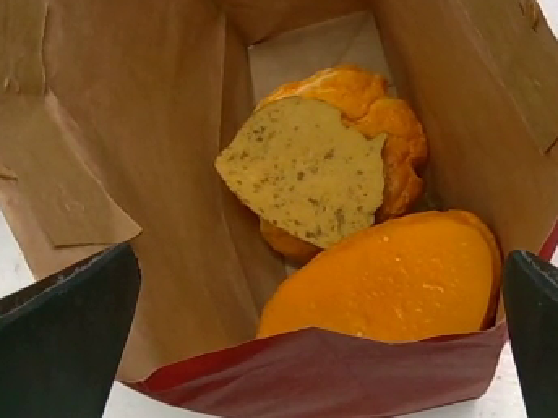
1. In this picture, how far from the camera is the point at (111, 412)? A rough figure will do.
approx. 48 cm
2. The point at (55, 179) is how far from the camera? A rough figure will do.
approx. 27 cm
3. Camera-to-point at (289, 72) range? A rough figure will do.
approx. 52 cm
4. How far away from the viewer does the point at (245, 55) sit? A rough figure will do.
approx. 52 cm
5. How far back from the lens is the point at (299, 227)? A rough figure will do.
approx. 41 cm
